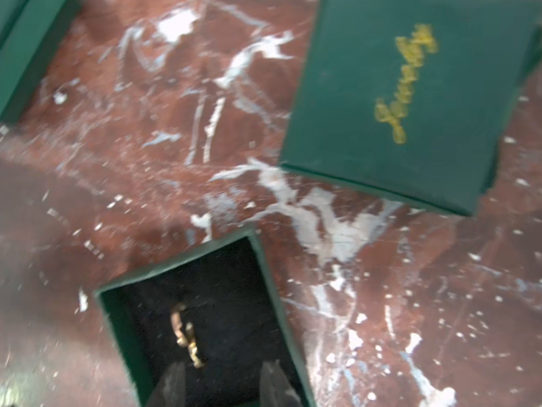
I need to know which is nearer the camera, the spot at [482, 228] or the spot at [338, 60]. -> The spot at [338, 60] sits closer.
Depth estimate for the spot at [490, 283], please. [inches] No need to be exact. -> The depth is 7 in.
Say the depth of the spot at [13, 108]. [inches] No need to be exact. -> About 6 in.
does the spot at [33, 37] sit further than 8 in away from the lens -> No
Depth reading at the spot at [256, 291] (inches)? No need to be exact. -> 6 in from the camera.
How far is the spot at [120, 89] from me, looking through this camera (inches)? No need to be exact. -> The camera is 6 in from the spot at [120, 89].
